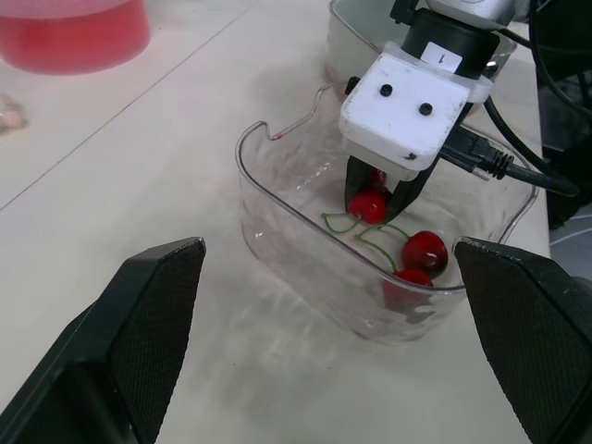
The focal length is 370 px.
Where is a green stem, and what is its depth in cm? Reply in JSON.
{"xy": [358, 236], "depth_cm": 26.6}
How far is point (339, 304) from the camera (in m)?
0.233
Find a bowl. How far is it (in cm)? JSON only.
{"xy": [292, 170], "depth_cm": 29.6}
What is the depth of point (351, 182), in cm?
25.5
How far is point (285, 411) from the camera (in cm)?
19.1
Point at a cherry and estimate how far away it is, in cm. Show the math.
Position in the image: (424, 252)
Edges: (404, 245), (447, 259)
Apparent size = √((447 - 404)² + (259 - 245)²) = 45 px
Real size ≈ 2.8 cm
Depth = focal length × real size / apparent size = 370 × 2.8 / 45 = 23.0 cm
